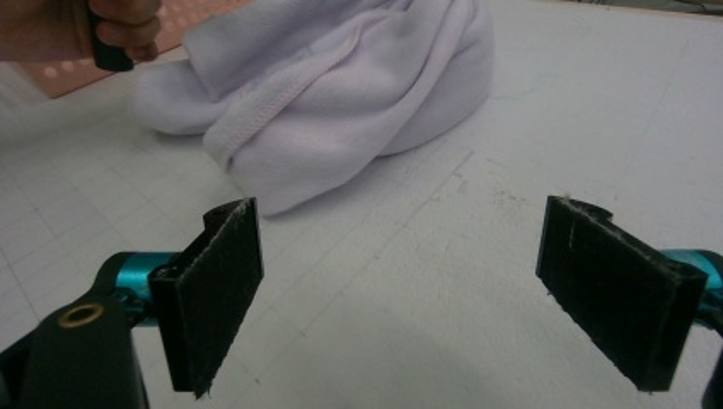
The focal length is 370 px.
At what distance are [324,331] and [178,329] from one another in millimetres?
91

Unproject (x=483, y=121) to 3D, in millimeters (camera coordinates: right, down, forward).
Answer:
(80, -54, 241)

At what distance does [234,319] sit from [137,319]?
2.1 centimetres

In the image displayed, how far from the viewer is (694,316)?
6.2 cm

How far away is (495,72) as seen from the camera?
0.286 meters

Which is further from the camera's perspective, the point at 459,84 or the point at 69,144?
the point at 69,144

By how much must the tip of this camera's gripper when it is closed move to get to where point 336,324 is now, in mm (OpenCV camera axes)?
(-19, 43, 39)

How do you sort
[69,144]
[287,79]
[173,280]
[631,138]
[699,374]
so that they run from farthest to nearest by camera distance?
[69,144] > [631,138] > [287,79] > [699,374] > [173,280]

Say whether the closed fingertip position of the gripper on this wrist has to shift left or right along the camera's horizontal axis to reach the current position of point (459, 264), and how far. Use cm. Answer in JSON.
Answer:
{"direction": "right", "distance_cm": 3.5}

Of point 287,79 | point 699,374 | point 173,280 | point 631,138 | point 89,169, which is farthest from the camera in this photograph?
point 89,169

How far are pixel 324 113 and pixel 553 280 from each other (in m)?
0.134

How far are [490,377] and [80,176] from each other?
27.6 centimetres

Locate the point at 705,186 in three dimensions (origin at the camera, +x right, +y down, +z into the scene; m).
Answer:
(0.170, -0.009, 0.182)

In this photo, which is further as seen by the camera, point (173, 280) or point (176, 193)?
point (176, 193)

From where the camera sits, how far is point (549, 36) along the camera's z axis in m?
0.323

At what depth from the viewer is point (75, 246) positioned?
0.661 ft

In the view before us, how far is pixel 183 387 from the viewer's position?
0.069 metres

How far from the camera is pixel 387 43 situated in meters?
0.197

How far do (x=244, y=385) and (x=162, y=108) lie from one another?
0.644ft

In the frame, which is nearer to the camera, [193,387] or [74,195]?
[193,387]

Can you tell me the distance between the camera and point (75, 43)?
0.254 meters

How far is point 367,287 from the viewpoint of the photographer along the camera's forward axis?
162mm

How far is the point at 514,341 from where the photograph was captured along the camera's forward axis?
139 millimetres

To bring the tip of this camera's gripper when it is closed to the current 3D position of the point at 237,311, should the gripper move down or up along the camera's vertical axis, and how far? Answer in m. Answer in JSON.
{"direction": "down", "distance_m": 0.019}

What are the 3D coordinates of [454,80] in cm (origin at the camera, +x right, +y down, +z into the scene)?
(5.6, -7.4, 22.3)

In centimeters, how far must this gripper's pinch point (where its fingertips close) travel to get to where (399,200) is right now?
8.7

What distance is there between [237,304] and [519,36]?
1.123 feet
